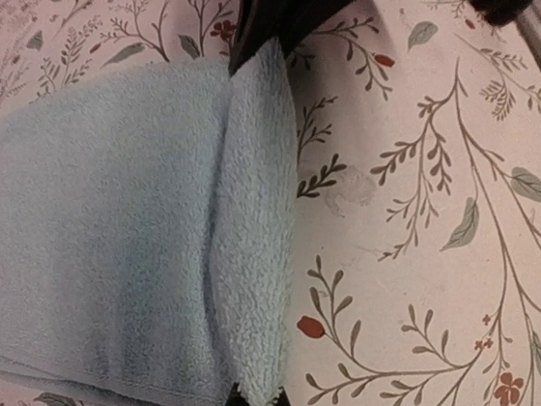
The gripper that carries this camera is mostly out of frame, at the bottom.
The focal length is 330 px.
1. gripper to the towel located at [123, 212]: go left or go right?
Left
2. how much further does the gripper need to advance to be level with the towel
7.5 cm
